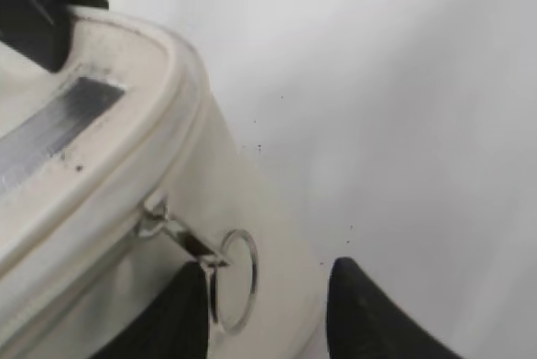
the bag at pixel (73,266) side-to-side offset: Left 3.9 cm
